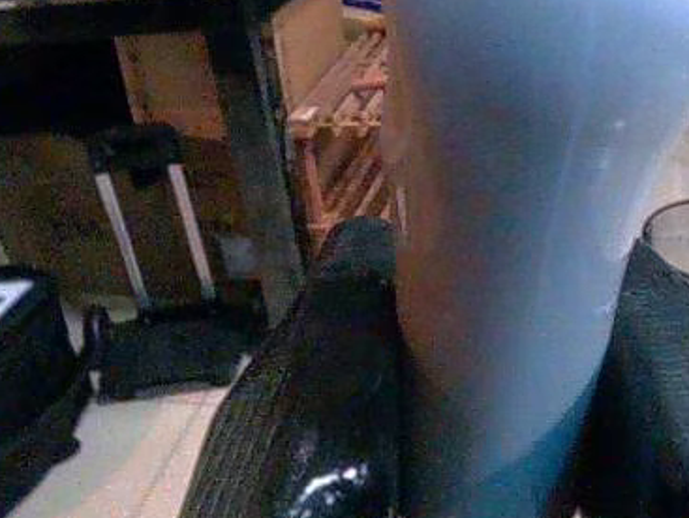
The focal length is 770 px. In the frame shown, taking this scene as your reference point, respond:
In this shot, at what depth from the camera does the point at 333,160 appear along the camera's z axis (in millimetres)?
1283

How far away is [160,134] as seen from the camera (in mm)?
1188

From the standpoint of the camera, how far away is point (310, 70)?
4.051 ft

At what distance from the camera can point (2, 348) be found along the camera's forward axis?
44.13 inches

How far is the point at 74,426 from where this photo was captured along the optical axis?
1229 mm

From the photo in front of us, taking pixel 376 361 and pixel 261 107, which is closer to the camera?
pixel 376 361

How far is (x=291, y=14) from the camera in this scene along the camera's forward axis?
1.147 m

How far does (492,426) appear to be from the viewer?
0.216 ft

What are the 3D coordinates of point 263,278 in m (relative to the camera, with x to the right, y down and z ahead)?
(-0.121, 0.029, 1.195)

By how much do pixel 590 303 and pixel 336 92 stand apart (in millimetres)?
1156

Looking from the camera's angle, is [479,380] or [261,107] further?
[261,107]

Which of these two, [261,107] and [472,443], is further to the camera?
[261,107]

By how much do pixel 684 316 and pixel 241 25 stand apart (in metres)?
0.984

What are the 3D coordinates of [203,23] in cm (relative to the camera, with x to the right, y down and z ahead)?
(-18.3, -30.7, 99.3)

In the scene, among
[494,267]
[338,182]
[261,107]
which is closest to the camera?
[494,267]

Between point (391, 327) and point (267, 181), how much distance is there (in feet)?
3.452

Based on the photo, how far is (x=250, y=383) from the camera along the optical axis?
0.217 ft

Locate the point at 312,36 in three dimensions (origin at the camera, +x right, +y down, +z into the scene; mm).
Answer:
(-53, -369, 1254)

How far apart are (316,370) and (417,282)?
1.1 cm

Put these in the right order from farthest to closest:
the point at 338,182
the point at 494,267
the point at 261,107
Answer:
1. the point at 338,182
2. the point at 261,107
3. the point at 494,267

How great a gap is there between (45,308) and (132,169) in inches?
9.58

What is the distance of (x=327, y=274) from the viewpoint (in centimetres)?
7.4
